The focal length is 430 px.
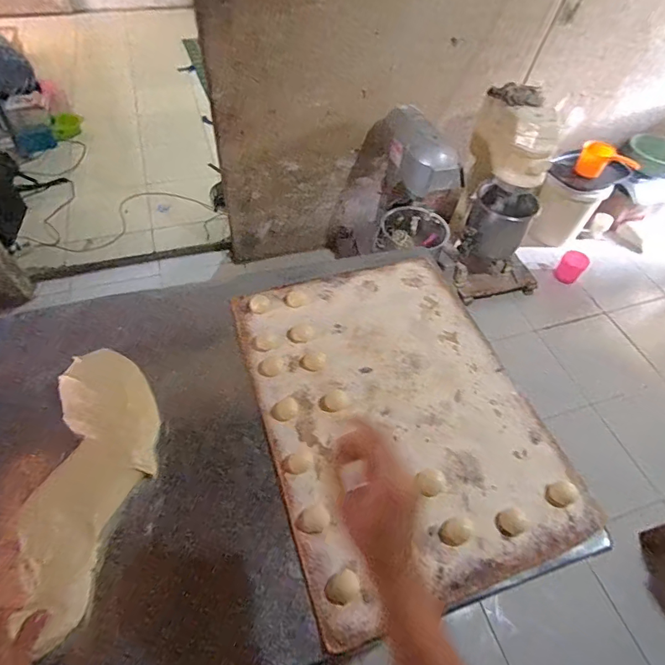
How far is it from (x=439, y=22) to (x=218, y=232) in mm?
1296

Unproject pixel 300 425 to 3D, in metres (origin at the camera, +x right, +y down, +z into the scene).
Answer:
(-0.050, 0.143, 0.659)

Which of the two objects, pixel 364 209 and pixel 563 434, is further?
pixel 364 209

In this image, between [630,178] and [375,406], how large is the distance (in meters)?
2.218

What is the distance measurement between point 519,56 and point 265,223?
4.104 ft

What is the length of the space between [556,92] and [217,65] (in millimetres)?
1450

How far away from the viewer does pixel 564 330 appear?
2.037 meters

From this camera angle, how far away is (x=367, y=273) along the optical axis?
87.1 centimetres

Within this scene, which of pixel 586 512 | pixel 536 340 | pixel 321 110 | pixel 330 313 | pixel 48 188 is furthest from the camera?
pixel 48 188

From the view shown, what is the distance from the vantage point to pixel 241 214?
6.241ft

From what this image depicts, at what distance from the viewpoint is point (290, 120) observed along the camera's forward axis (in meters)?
1.734

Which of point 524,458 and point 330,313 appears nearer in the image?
point 524,458

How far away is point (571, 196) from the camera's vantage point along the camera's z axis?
2192 millimetres

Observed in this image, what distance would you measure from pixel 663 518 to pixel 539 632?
23.12 inches

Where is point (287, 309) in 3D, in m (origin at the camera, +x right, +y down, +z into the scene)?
(-0.084, -0.043, 0.797)

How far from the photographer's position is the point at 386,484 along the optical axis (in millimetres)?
375

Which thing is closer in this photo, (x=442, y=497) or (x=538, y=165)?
(x=442, y=497)

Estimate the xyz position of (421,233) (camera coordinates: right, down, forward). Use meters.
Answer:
(0.404, -0.449, 1.963)

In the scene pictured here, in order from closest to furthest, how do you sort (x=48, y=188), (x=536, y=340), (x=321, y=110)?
(x=321, y=110)
(x=536, y=340)
(x=48, y=188)

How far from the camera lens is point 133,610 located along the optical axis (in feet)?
1.680

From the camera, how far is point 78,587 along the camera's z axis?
51.0cm

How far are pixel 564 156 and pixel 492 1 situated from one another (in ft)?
2.697

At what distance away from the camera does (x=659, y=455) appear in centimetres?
156.3
